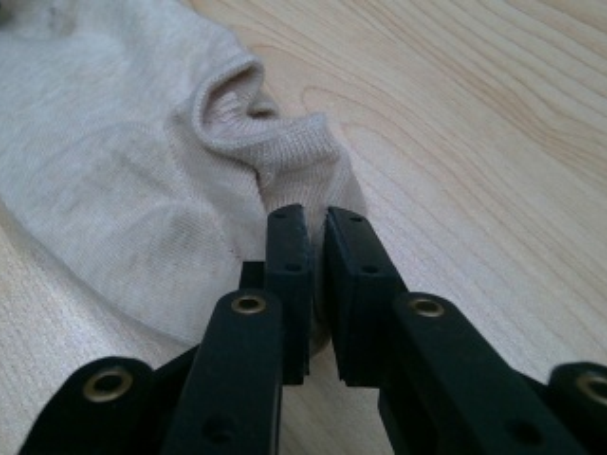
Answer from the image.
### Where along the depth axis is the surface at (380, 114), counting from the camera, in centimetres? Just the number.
14.5

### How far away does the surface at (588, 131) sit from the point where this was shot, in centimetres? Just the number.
14.7

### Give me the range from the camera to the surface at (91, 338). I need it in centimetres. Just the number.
10.6

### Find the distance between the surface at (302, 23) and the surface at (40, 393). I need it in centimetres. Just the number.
15.5

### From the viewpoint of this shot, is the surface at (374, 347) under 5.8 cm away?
no

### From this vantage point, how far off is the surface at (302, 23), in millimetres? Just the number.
165

